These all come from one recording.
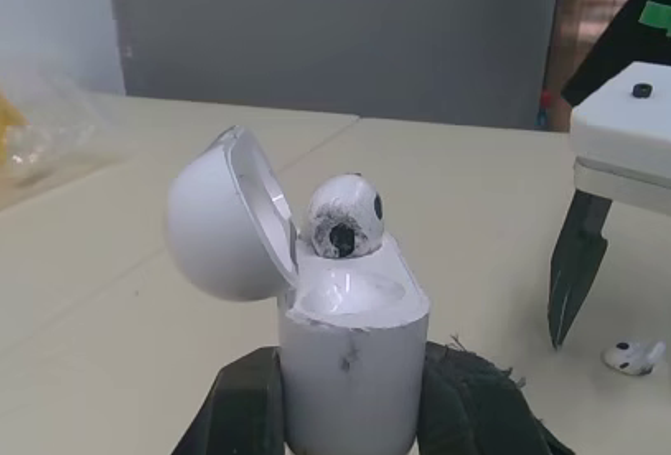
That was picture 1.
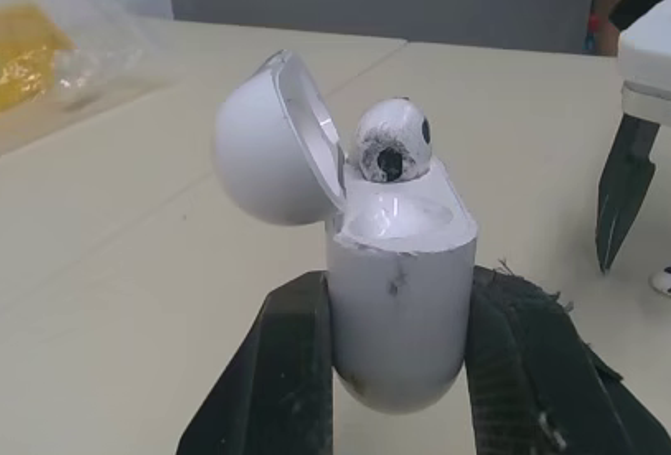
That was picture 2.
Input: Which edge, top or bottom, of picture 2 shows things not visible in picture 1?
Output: bottom
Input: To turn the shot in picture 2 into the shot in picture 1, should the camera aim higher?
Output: yes
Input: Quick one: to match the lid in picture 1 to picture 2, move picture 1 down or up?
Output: up
